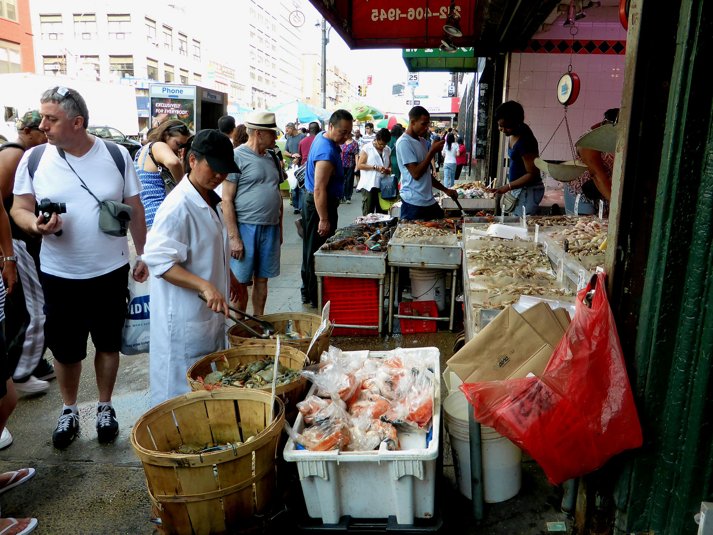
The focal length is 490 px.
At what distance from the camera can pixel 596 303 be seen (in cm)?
200

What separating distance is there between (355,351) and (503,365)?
3.46 feet

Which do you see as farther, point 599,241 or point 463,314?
point 463,314

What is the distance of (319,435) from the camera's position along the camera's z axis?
7.32 ft

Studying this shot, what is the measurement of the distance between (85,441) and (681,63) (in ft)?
12.6

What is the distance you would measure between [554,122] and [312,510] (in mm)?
7743

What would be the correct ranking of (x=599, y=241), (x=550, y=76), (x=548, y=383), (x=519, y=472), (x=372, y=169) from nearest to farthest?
(x=548, y=383) < (x=519, y=472) < (x=599, y=241) < (x=550, y=76) < (x=372, y=169)

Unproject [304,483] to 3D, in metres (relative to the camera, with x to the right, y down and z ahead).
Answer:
(-0.23, 0.97, 2.23)

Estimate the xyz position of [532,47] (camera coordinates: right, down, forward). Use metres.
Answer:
(2.88, -3.59, 8.00)

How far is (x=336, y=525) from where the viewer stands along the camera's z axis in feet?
7.43

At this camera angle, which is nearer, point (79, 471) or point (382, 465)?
point (382, 465)

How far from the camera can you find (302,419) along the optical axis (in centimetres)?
238

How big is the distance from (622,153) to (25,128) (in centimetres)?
436

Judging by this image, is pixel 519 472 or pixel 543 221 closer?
pixel 519 472

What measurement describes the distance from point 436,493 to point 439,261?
2711 millimetres

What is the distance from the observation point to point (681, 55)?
171 cm

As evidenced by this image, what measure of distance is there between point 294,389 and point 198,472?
2.26ft

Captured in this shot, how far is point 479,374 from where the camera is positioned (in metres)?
2.13

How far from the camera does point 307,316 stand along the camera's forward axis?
137 inches

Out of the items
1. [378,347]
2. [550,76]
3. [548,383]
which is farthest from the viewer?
[550,76]

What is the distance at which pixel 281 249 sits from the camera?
8788 millimetres

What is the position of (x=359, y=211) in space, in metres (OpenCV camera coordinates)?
(0.08, -1.45, 12.93)

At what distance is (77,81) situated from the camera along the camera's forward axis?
27.4m
